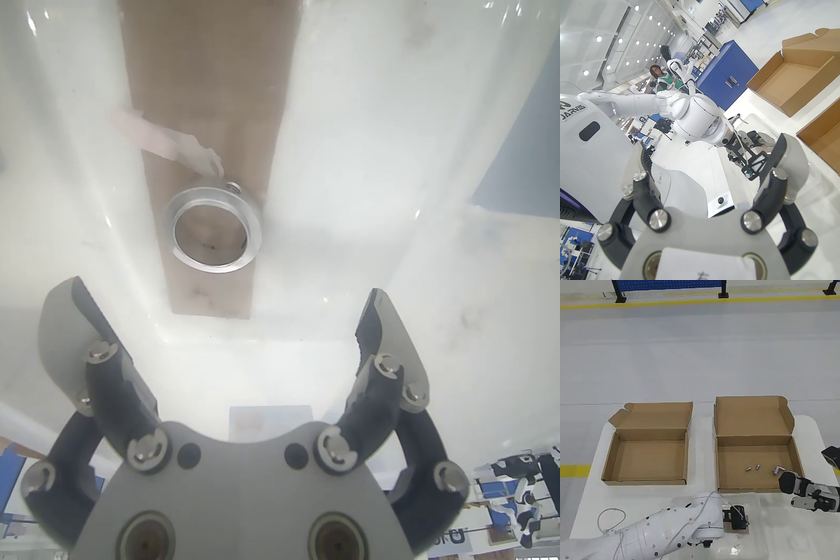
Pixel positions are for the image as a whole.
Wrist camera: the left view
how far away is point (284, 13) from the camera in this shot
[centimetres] about 8.3 cm
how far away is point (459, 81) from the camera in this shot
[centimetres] about 10.0 cm
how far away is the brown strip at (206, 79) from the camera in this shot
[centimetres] about 9.4 cm
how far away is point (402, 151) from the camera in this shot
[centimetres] about 11.8 cm
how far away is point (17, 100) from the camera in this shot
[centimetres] about 8.9 cm
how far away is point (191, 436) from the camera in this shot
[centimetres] about 5.9 cm
